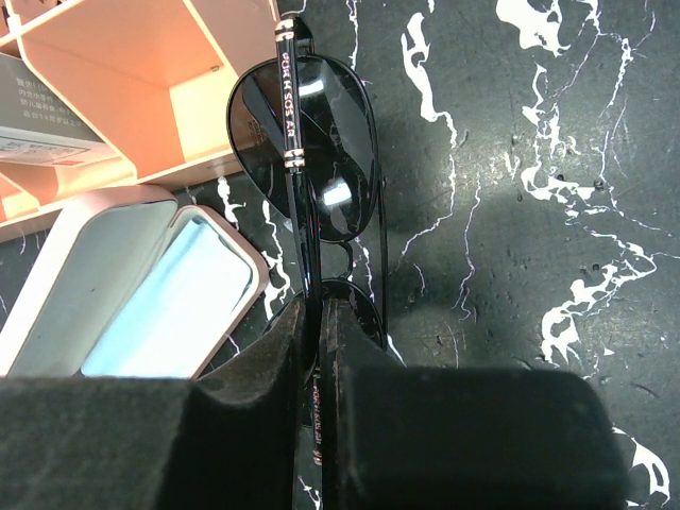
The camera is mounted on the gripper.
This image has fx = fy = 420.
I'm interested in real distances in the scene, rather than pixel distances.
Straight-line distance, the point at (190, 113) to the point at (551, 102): 19.7 centimeters.
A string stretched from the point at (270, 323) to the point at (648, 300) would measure 19.2 centimeters.
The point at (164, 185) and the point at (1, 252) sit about 19.4 centimeters from each other.
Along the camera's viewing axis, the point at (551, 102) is 18.7 centimeters out.
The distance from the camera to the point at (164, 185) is 24.0 centimeters.
